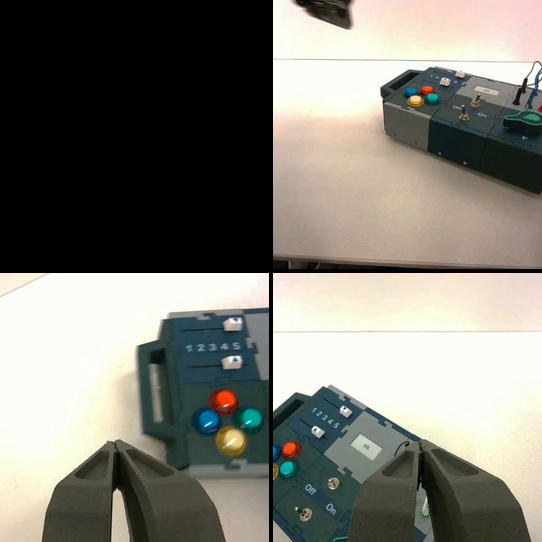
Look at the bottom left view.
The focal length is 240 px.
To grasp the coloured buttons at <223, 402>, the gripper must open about 31 mm.
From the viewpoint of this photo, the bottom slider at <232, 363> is 288 mm away.
